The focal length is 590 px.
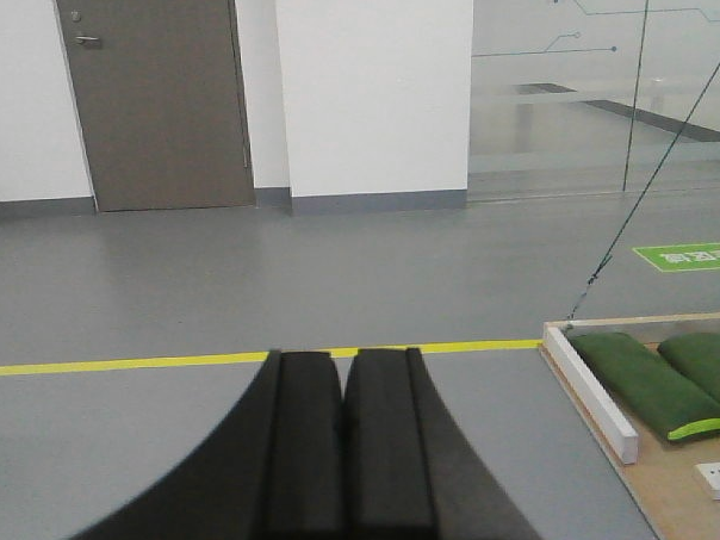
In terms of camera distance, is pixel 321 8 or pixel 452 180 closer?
pixel 321 8

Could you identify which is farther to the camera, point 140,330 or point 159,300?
point 159,300

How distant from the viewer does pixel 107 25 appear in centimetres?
300.3

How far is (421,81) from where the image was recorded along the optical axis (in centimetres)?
296.2

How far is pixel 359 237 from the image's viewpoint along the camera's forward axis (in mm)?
2858

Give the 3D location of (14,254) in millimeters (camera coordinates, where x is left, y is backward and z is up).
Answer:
(1674, -2836, 76)

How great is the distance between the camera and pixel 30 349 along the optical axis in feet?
6.520

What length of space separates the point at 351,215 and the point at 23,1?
2.012 metres

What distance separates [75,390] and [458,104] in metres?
2.204

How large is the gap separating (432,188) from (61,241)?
1944 millimetres

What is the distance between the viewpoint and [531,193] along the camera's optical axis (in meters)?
3.335

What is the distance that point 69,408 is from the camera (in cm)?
168.0

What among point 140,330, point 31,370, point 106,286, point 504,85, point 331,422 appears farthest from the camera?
point 504,85

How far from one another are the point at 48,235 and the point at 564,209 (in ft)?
8.888

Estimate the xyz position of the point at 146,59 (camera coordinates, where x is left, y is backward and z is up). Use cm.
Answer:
(114.1, -307.9, 112.6)

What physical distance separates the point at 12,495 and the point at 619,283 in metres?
2.076

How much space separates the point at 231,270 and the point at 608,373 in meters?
1.561

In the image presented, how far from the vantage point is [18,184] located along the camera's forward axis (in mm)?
3309

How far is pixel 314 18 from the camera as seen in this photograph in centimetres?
282.6

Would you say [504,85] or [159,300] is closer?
[159,300]

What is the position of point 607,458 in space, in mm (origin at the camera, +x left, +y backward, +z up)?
(-577, -1432, -439)

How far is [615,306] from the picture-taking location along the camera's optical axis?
213.9 cm

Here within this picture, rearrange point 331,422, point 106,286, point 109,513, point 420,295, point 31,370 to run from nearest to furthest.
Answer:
point 331,422
point 109,513
point 31,370
point 420,295
point 106,286
